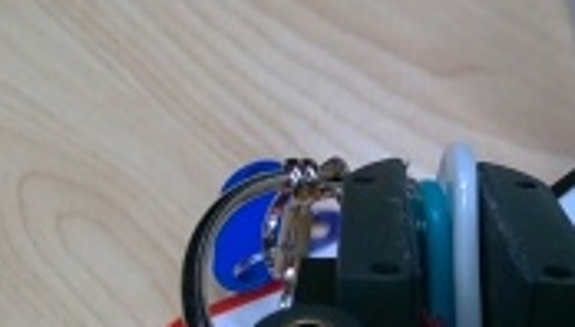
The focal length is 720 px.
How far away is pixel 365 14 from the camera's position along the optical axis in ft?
0.845

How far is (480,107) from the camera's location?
0.223 m

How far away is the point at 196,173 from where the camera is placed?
22.4cm

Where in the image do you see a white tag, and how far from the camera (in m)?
[464,282], 0.089 m

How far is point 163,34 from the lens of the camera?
0.266 m

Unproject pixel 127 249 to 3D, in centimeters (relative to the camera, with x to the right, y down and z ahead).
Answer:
(-4.5, 2.5, 21.0)

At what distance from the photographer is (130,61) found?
260mm

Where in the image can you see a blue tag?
(249, 236)

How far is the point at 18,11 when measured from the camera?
0.938 feet

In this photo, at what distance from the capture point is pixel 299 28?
0.847ft

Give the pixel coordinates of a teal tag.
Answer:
[434,236]

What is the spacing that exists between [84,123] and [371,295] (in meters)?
0.186

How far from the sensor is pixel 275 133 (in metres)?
0.229

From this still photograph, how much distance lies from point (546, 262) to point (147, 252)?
15.1 centimetres

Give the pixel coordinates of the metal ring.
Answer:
(216, 282)

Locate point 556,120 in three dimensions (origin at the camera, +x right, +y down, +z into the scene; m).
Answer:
(0.084, -0.013, 0.215)

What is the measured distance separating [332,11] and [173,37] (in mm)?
57

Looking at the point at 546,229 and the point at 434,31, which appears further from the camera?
the point at 434,31

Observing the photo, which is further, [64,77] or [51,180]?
[64,77]

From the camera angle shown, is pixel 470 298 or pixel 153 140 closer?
pixel 470 298

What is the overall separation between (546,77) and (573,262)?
0.167 m
